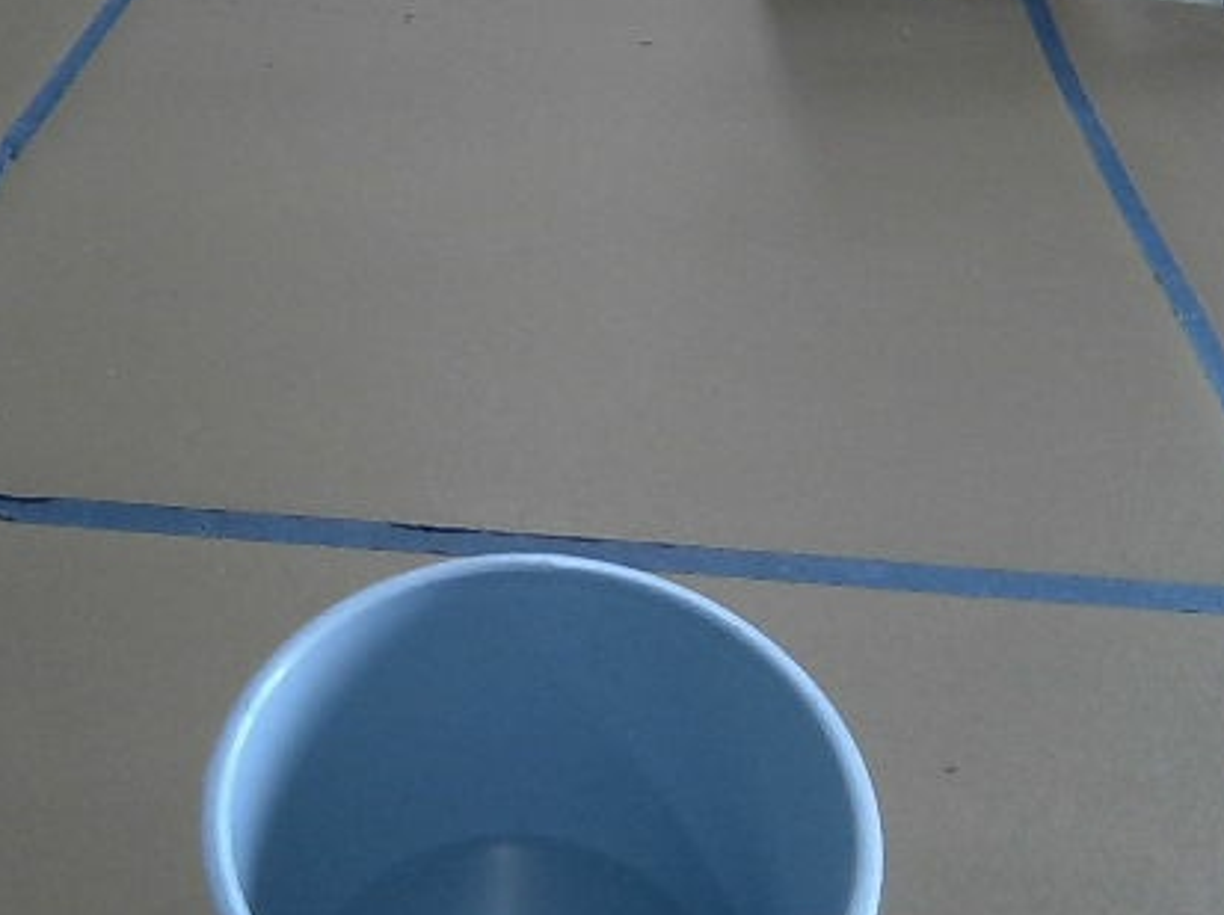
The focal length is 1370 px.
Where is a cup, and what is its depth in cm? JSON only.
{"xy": [540, 833], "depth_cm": 22.1}
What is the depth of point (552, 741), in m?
0.208
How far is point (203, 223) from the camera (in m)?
0.450
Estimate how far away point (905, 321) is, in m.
0.427
